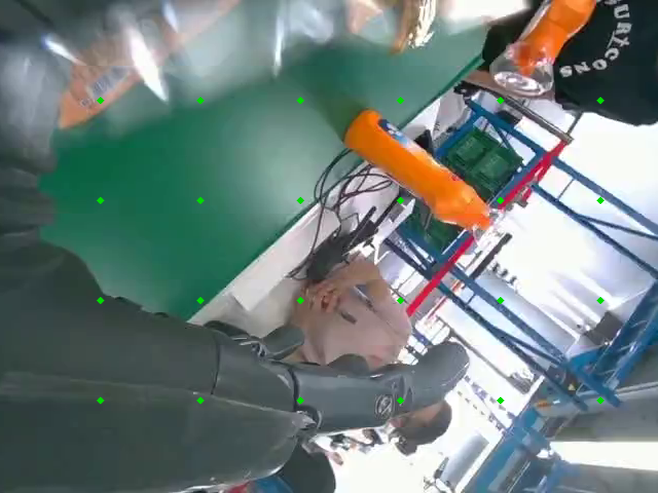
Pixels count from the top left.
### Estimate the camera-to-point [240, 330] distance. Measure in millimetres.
983

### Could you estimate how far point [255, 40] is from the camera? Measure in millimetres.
495

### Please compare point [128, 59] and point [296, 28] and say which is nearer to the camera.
point [128, 59]

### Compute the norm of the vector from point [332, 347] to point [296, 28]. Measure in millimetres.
926

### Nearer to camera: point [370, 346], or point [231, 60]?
point [231, 60]

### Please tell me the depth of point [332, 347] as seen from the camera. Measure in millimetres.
1270

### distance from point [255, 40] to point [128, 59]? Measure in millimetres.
211

